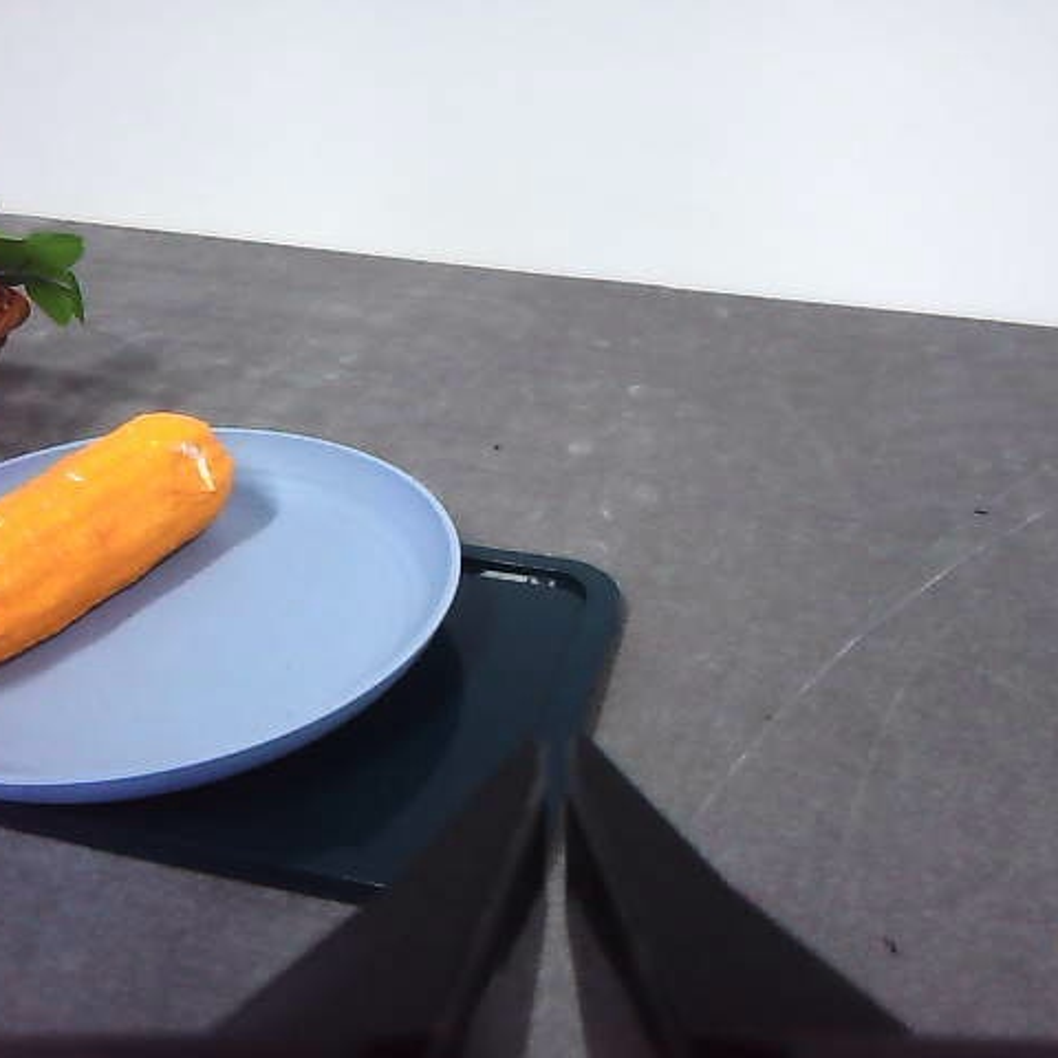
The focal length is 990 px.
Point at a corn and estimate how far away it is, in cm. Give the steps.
Position in the image: (56, 545)
Endpoints: (7, 493), (85, 613)
Size in the image = √((85 − 7)² + (613 − 493)²) = 143 px
Real size ≈ 4.6 cm
Depth = focal length × real size / size in the image = 990 × 4.6 / 143 = 31.8 cm
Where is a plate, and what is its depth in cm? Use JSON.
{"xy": [303, 629], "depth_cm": 34.2}
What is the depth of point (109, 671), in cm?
31.8
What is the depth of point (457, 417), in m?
0.52
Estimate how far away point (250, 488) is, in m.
0.41
